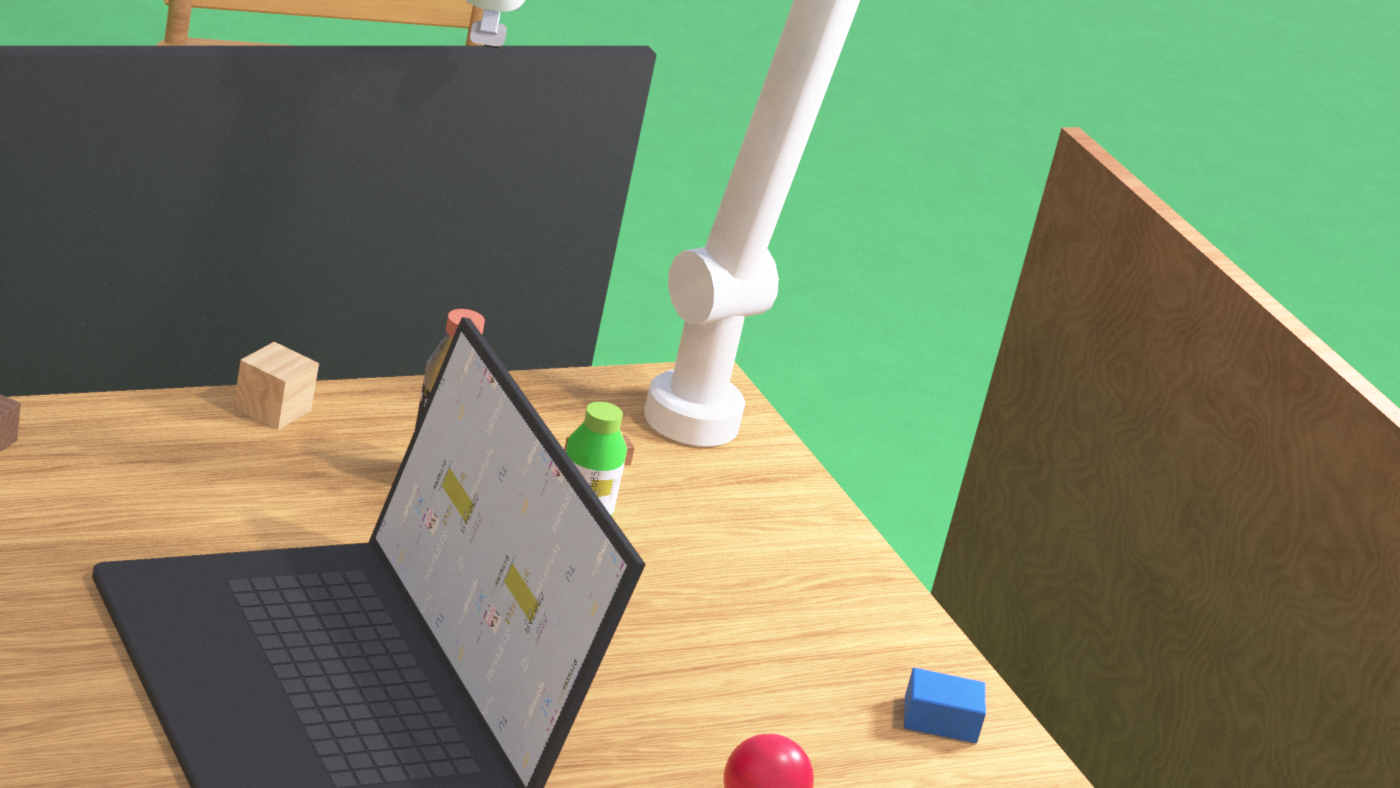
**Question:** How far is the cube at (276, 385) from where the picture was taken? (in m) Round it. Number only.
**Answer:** 2.6

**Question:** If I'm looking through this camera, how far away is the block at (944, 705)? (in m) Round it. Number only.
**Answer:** 2.4

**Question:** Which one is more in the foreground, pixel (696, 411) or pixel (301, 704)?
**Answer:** pixel (301, 704)

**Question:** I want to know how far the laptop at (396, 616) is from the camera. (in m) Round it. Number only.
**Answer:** 2.4

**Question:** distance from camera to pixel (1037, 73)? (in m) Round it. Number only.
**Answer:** 5.6

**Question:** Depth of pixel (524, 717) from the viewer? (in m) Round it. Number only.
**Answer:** 2.2

